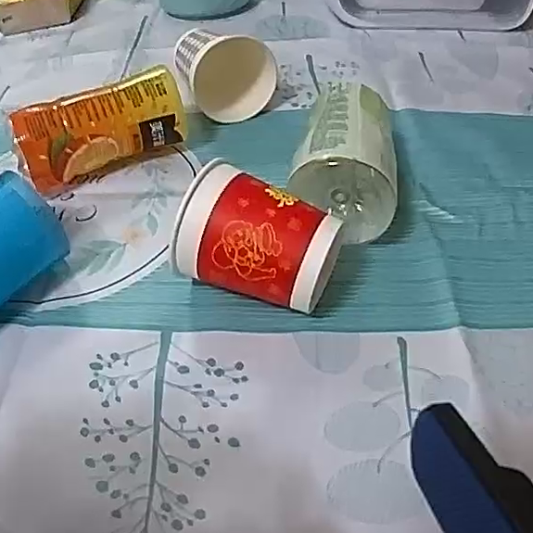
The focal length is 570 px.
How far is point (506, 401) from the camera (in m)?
0.25
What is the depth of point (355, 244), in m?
0.34
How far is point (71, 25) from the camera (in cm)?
66.3
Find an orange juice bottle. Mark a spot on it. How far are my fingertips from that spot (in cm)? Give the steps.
Where the fingertips would meet: at (204, 406), depth ~ 12.9 cm
Orange juice bottle: at (66, 141), depth ~ 37.8 cm
Ahead = object depth - fingertip depth = 37.8 - 12.9 = 24.9 cm
Right of the fingertips ~ -9.3 cm
Down from the fingertips ~ -11.2 cm
Total distance = sqrt(ahead**2 + right**2 + down**2) = sqrt(24.9**2 + (-9.3)**2 + (-11.2)**2) = 28.8 cm
